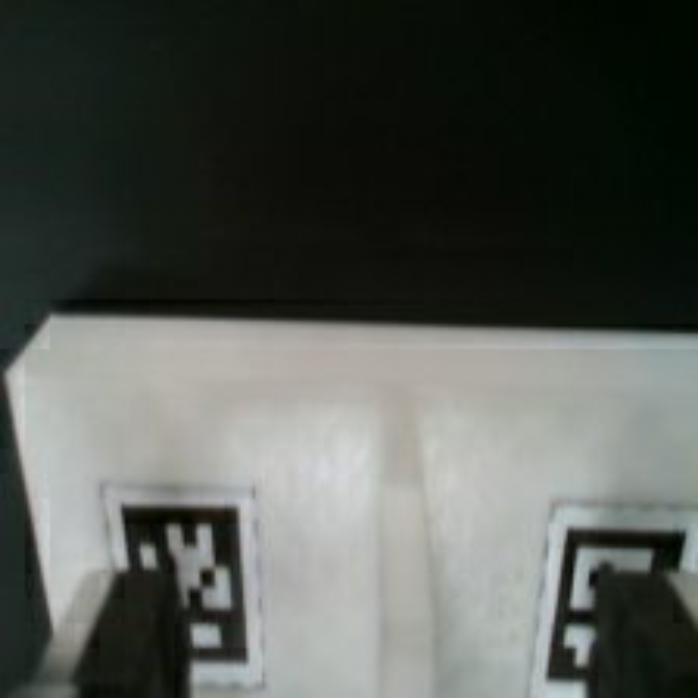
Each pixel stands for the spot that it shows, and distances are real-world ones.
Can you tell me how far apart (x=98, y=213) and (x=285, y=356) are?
35mm

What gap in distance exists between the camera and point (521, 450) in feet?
0.269

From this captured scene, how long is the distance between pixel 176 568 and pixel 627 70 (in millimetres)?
88

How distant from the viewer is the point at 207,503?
0.083 metres

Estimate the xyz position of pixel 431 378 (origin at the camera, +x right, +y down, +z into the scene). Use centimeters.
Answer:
(1.3, 0.3, 8.0)

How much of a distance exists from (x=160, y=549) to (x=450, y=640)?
0.053m

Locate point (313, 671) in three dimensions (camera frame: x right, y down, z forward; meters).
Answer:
(-0.008, 0.034, 0.092)

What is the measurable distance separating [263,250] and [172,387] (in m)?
0.020

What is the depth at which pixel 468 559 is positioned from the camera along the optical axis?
0.087 metres

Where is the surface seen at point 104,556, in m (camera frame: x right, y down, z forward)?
(-0.043, 0.021, 0.085)

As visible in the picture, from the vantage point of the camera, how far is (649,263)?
0.279 feet

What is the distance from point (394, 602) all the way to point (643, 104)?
5.9cm

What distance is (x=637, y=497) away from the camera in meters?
0.085

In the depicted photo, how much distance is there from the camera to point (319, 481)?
0.082 metres

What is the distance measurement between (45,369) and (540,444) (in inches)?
3.17

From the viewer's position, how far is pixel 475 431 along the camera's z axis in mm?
81

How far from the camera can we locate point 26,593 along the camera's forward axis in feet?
0.348

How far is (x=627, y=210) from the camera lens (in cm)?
8.3
